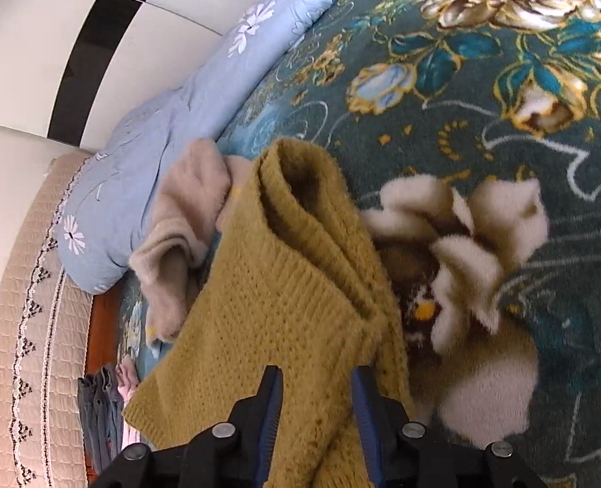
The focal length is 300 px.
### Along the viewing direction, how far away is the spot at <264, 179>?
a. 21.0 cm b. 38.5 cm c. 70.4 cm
a. 21.0 cm

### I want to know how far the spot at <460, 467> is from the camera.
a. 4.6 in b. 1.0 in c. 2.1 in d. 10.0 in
c. 2.1 in

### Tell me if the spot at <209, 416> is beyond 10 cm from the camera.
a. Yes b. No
a. Yes

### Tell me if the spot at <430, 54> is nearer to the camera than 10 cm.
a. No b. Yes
a. No

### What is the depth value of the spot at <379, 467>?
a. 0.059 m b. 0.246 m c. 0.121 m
a. 0.059 m

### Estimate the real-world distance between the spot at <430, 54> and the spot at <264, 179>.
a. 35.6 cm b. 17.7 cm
b. 17.7 cm

